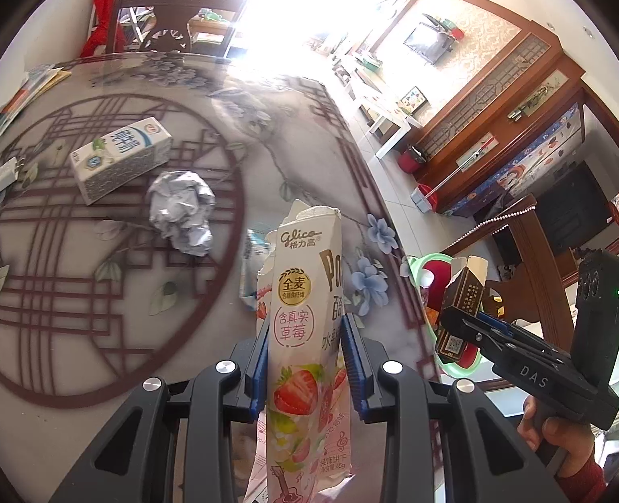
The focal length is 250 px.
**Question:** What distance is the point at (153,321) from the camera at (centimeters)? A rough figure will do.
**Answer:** 17cm.

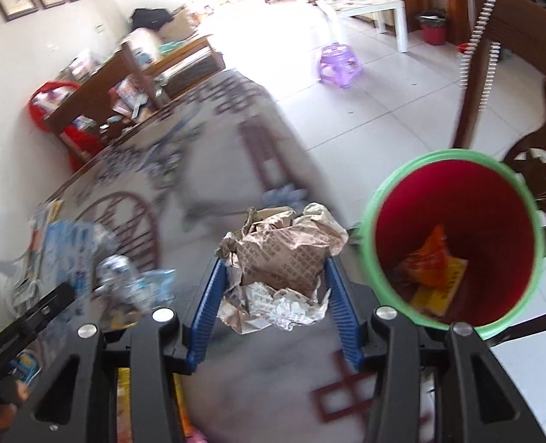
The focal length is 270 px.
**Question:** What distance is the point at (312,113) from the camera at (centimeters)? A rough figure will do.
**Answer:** 155cm.

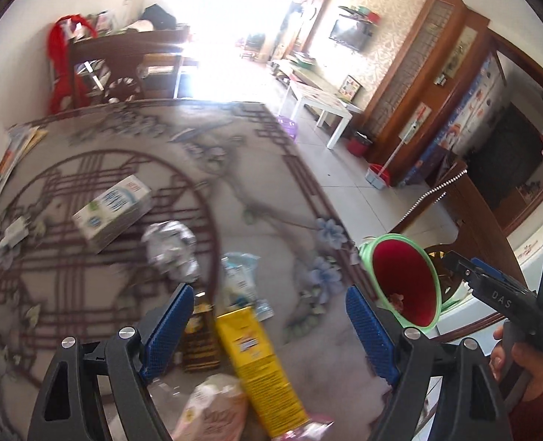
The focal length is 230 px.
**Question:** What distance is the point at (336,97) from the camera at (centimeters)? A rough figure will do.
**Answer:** 226cm.

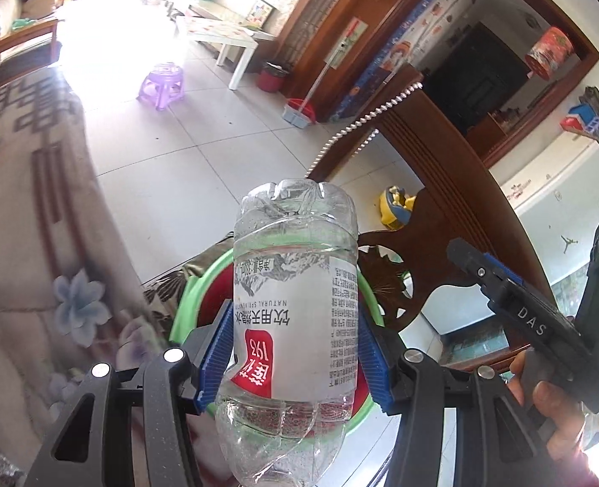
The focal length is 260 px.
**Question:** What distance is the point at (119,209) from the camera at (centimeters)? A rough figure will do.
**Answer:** 91cm.

